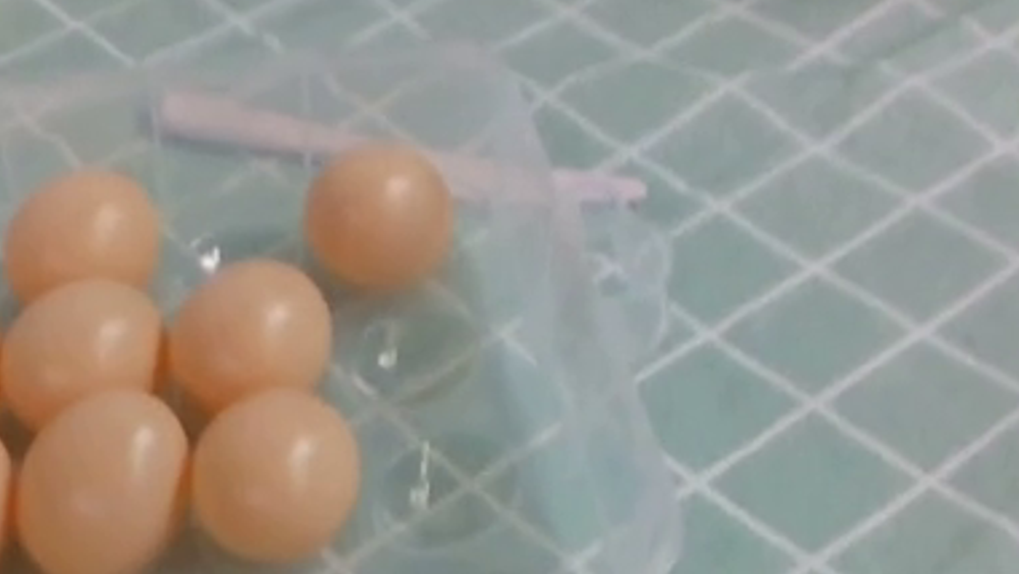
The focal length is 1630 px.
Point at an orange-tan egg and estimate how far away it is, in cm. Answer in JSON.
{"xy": [379, 210], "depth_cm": 47.0}
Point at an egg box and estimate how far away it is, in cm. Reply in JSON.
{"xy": [510, 535], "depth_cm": 43.7}
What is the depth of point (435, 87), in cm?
49.4
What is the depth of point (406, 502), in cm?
43.9
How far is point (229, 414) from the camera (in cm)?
41.8
